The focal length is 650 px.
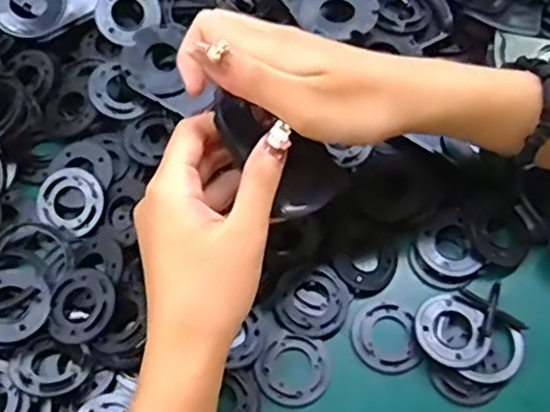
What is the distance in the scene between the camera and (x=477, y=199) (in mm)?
418

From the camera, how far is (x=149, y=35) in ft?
1.430

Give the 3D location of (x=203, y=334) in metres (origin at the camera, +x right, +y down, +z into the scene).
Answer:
(-0.033, 0.060, 0.298)

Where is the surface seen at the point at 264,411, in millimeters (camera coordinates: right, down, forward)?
(-6, 117, 367)

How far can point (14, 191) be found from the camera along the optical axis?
16.51 inches

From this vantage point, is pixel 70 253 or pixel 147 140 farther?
pixel 147 140

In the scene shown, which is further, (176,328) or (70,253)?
(70,253)

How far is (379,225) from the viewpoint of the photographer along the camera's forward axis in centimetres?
40.6

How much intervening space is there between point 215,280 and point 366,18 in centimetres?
22.7

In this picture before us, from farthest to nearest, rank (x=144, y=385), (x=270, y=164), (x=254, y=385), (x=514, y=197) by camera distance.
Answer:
(x=514, y=197) → (x=254, y=385) → (x=270, y=164) → (x=144, y=385)

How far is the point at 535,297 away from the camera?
1.319 feet

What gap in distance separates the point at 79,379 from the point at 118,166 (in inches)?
5.43

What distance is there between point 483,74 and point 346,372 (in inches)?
7.27

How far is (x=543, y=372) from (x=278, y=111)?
22.5 centimetres

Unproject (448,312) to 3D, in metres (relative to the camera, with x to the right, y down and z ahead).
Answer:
(0.103, 0.063, 0.386)

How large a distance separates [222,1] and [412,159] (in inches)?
6.75

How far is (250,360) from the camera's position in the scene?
37.4 cm

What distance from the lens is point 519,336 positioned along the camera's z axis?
38.5 cm

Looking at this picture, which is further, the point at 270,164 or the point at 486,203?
the point at 486,203

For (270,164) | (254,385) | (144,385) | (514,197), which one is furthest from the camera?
(514,197)

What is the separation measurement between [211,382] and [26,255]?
0.166 m

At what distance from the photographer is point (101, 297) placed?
14.65 inches

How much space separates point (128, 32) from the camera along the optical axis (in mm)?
447
